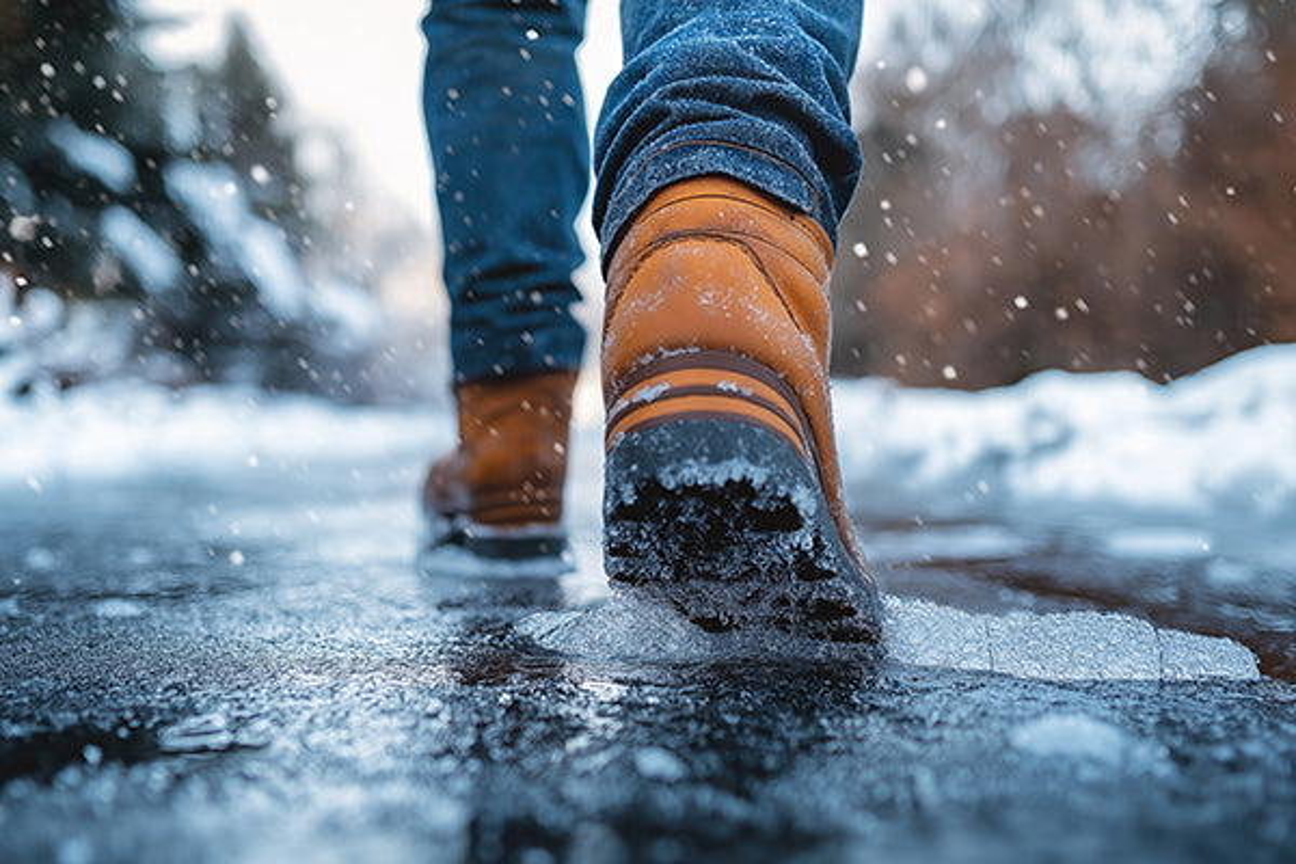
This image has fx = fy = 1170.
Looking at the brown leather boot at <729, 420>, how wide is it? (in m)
about 0.090 m
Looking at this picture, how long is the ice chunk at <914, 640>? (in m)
about 0.310 m
